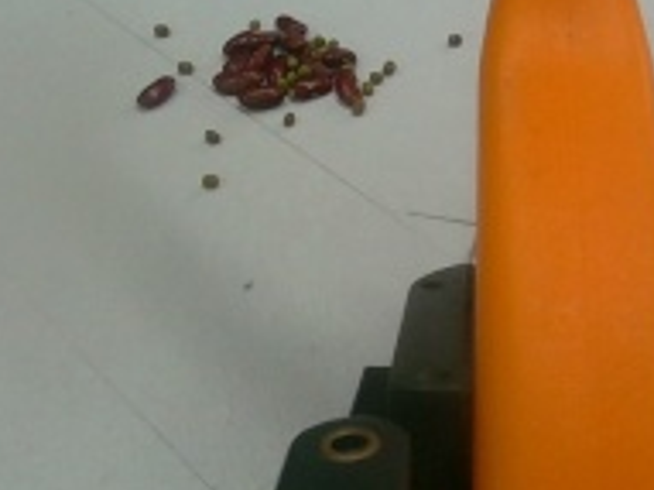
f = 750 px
<question>Which is nearer to the camera, would you say: the surface at (364, 203) or the beans at (282, 66)?</question>
<answer>The surface at (364, 203) sits closer.</answer>
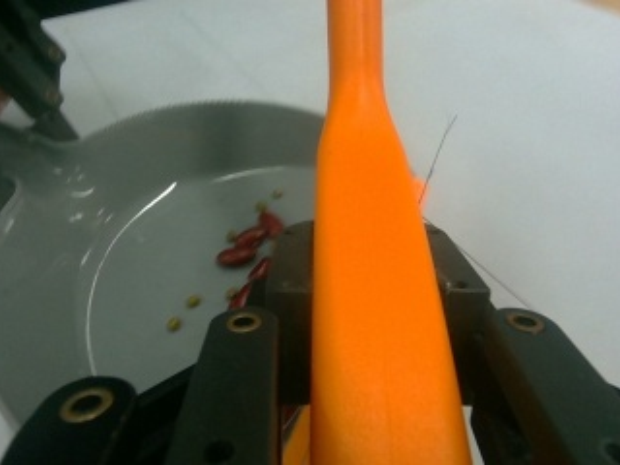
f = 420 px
<question>Which is nearer to the camera, would you say: the orange brush handle at (367, 291) or the red beans at (245, 250)?</question>
<answer>The orange brush handle sits closer.</answer>
